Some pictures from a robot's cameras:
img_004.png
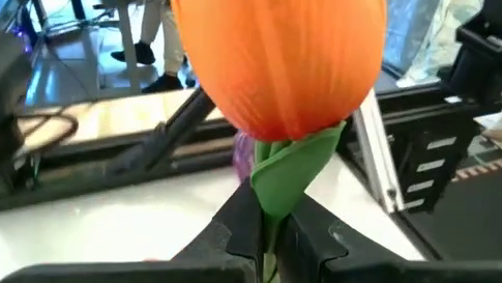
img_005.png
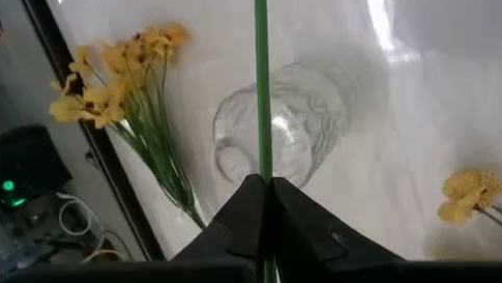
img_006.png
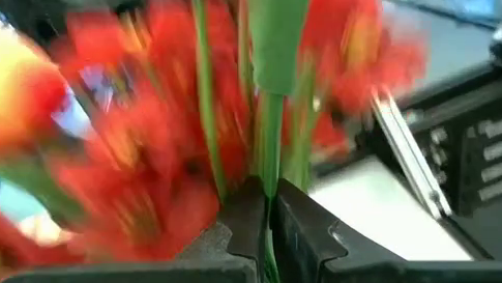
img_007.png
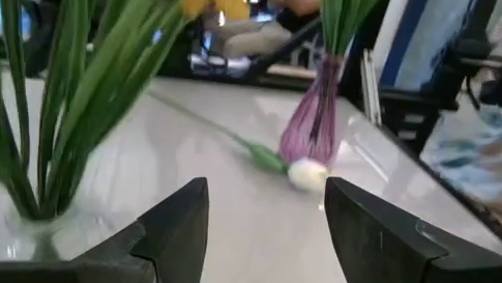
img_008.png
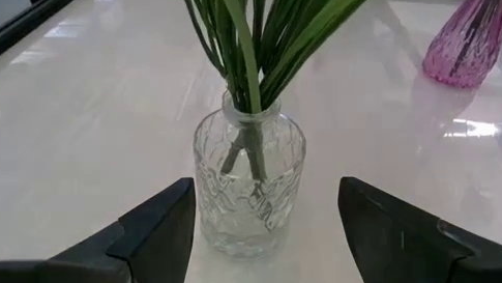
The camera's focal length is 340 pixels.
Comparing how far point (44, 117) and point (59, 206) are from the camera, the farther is point (44, 117).
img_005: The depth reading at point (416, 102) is 21 cm.
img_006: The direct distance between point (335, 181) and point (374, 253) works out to 35 cm.
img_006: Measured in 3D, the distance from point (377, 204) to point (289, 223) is 31 cm.
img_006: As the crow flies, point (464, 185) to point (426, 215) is 5 cm.
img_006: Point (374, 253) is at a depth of 6 cm.
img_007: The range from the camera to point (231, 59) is 69 cm.
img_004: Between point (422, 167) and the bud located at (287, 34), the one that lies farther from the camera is point (422, 167).
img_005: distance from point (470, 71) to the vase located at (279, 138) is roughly 12 cm
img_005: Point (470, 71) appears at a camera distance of 19 cm.
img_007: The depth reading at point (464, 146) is 232 cm.
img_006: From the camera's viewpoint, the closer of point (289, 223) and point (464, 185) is point (289, 223).
